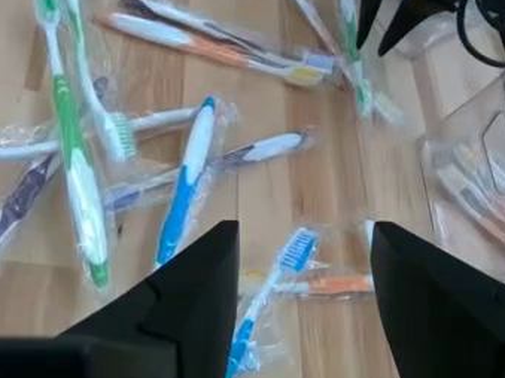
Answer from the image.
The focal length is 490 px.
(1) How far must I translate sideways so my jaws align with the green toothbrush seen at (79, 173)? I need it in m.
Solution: Left 0.102 m
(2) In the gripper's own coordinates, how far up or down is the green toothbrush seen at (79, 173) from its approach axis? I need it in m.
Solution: Down 0.037 m
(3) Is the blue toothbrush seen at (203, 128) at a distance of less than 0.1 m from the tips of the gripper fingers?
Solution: No
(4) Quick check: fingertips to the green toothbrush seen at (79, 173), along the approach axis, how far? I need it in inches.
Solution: 5.1 in
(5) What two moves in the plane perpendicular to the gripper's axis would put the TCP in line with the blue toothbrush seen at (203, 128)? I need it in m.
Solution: Left 0.047 m, then down 0.033 m
